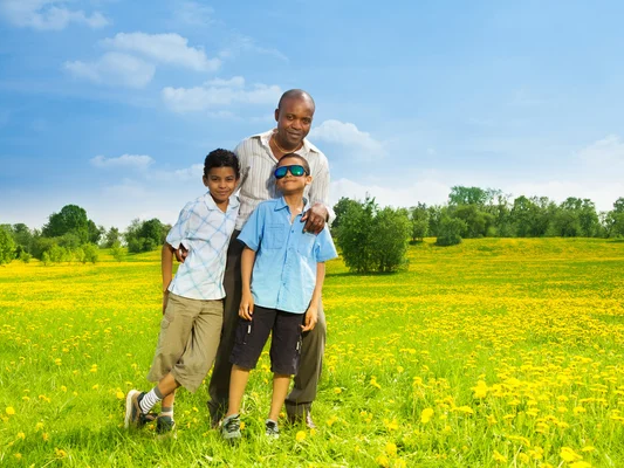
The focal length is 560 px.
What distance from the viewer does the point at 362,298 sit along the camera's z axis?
23218 millimetres

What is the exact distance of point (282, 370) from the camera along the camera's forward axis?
14.5ft

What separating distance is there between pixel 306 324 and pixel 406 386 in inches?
94.3

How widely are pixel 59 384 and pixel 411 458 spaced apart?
4768mm

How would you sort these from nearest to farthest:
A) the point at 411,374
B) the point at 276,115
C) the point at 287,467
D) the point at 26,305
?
1. the point at 287,467
2. the point at 276,115
3. the point at 411,374
4. the point at 26,305

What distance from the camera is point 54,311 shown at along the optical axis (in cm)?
1750

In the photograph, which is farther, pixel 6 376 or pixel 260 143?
pixel 6 376

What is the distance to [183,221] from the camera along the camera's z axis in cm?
460

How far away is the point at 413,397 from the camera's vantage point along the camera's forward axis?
560cm

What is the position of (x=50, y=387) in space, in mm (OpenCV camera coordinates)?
(-3177, 1873, 6750)

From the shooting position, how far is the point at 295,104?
4.39m

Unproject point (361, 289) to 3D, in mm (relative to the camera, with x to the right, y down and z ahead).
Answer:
(2629, 2978, 30043)

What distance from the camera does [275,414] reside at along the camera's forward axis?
4.46 meters

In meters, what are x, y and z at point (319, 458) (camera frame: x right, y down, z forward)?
(0.05, 1.65, 4.12)

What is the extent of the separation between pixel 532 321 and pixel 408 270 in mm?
34100

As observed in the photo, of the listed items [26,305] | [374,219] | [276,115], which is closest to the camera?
[276,115]

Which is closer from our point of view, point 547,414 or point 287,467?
point 287,467

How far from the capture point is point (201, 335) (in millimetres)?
4639

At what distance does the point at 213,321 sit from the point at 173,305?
13.9 inches

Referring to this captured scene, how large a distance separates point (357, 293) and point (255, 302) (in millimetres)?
23469

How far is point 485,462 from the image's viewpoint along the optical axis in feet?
12.9

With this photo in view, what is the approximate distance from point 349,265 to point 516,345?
38.0 meters

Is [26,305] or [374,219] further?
[374,219]
